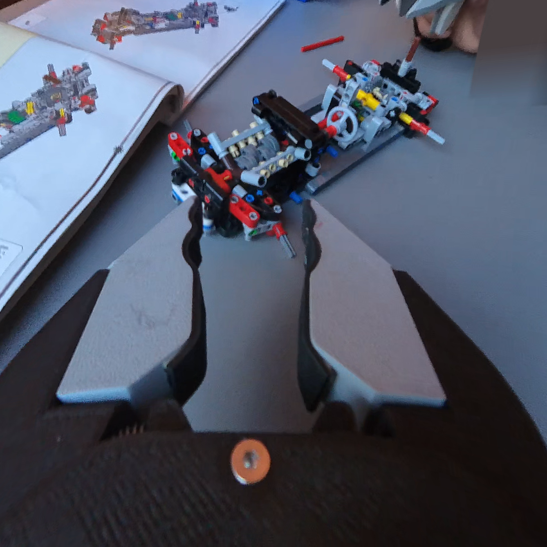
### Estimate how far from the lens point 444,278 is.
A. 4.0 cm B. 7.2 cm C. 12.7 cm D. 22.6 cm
D

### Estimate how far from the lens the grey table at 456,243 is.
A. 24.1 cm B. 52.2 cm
A

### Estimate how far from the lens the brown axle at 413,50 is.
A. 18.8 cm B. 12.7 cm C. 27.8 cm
C

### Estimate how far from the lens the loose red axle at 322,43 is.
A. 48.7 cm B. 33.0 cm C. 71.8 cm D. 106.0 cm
B

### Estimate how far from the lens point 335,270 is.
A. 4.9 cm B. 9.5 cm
B

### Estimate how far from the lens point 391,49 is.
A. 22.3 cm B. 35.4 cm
B

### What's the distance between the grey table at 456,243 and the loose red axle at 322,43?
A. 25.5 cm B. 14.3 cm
A

